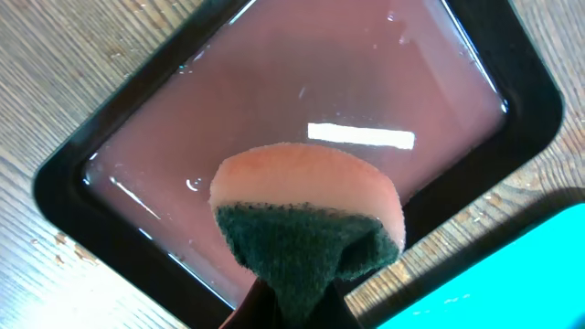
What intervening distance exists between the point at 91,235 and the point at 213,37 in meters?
0.145

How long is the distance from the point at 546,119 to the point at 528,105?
0.015m

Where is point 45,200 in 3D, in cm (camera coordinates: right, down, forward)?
(-14.5, 2.0, 17.1)

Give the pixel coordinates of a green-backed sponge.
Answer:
[306, 215]

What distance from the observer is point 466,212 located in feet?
0.775

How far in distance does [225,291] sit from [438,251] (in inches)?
6.97

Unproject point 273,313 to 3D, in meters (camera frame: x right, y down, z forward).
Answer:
(-0.004, 0.030, 0.061)

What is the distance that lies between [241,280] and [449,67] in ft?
0.712

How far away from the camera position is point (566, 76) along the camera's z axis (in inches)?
8.24

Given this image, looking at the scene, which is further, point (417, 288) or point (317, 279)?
point (417, 288)

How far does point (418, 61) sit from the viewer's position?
0.643 feet

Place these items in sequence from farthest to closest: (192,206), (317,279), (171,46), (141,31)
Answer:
1. (192,206)
2. (141,31)
3. (171,46)
4. (317,279)

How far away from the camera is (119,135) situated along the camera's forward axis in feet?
0.639

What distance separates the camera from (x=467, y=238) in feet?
0.796

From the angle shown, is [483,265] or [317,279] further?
[483,265]

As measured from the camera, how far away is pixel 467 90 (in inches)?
8.00

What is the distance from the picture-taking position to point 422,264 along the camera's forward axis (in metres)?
0.247

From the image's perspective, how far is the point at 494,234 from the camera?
244 millimetres
